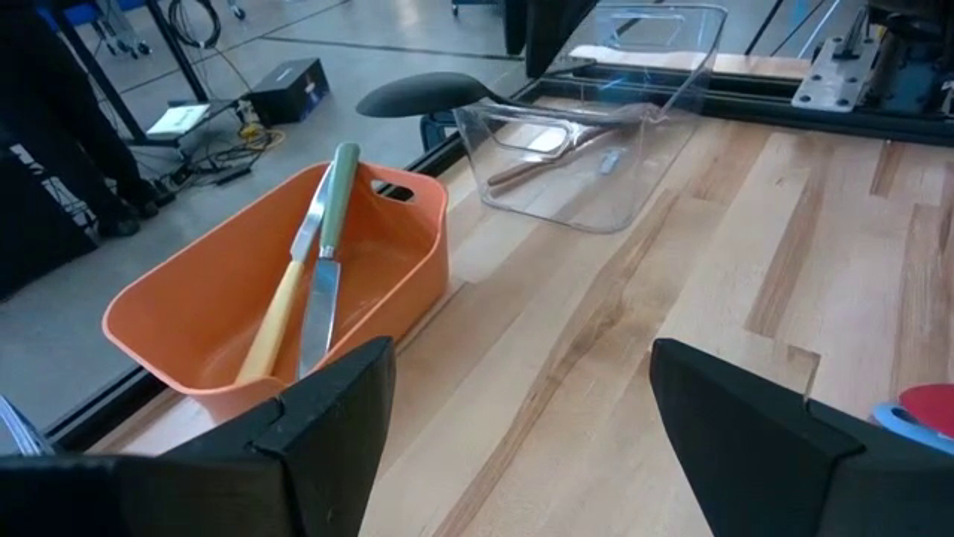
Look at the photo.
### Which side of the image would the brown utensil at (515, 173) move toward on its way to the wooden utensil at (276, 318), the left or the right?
Left.

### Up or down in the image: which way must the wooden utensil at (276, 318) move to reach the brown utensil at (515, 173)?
Up.

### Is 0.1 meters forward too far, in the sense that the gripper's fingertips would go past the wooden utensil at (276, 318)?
No.

